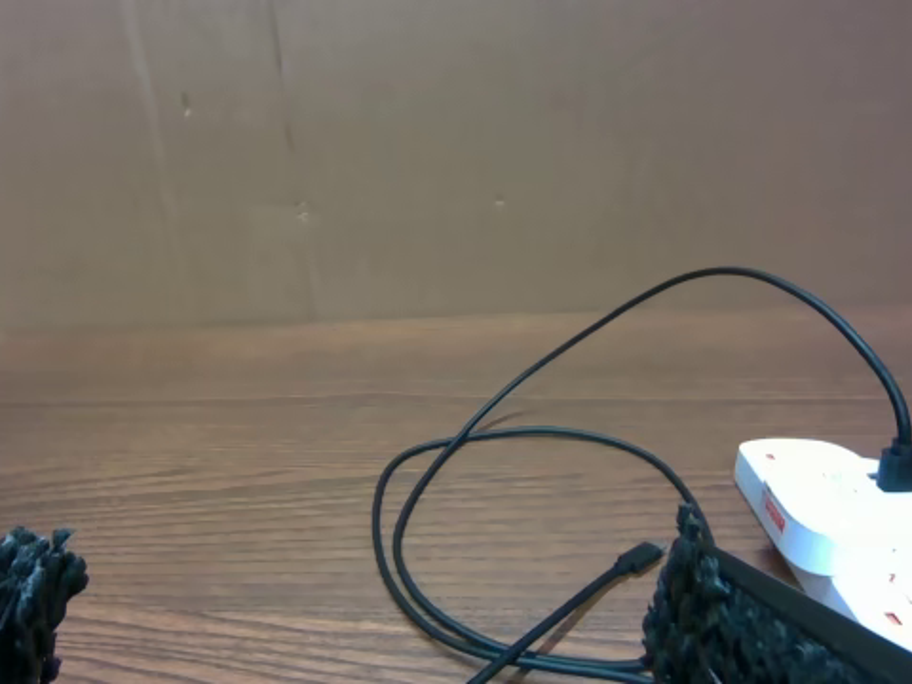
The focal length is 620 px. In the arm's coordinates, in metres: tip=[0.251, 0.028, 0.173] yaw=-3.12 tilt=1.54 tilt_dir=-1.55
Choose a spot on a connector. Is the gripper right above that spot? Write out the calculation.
Connector: at (899, 468)
Spot straight below the gripper: below the picture
Gap right in the picture ≈ 0.218 m
Gap up in the picture ≈ 0.142 m
Picture right, in the arm's axes = (cos(yaw), sin(yaw)) = (cos(-3.12), sin(-3.12)) = (-1.000, -0.022)
Picture up, in the arm's axes = (-sin(yaw), cos(yaw)) = (0.022, -1.000)
Move = gap right × picture right + gap up × picture up = 0.218 × (-1.000, -0.022) + 0.142 × (0.022, -1.000) = (-0.215, -0.147) m
Target = tip + move = (0.251, 0.028) + (-0.215, -0.147) = (0.036, -0.119) m
Distance to move = √((-0.215)² + (-0.147)²) = 0.260 m
Lined up (within 0.02 m)? 0.260 ≥ 0.02, so no
